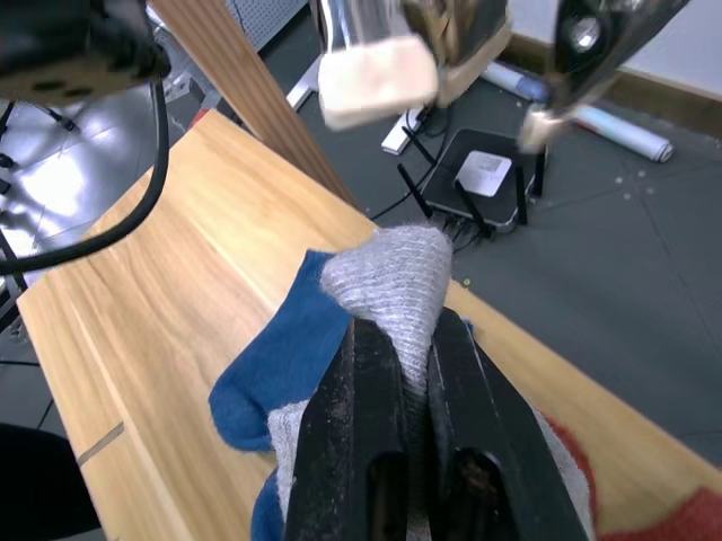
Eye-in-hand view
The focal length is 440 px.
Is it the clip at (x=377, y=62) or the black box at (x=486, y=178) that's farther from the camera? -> black box
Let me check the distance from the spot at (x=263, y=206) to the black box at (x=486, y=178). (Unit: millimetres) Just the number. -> 747
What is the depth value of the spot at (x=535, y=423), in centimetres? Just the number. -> 6.4
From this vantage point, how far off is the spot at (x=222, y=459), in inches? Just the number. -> 11.8
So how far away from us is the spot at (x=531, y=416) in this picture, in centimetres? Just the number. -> 6.4
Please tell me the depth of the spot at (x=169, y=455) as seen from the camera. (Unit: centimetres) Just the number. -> 31.6
